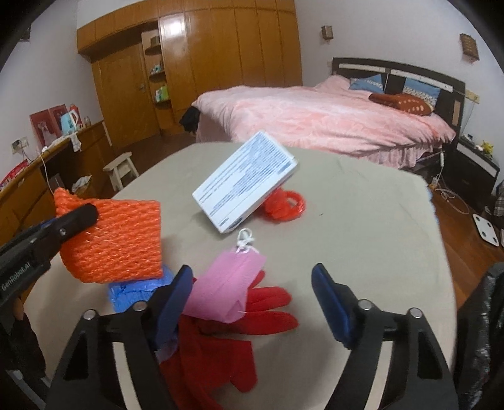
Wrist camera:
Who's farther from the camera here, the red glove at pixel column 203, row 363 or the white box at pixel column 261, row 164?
the white box
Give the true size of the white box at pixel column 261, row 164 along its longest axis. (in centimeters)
~10.2cm
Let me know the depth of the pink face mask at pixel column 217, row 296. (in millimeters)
~120mm
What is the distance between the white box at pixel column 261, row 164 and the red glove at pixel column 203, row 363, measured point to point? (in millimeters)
~176mm
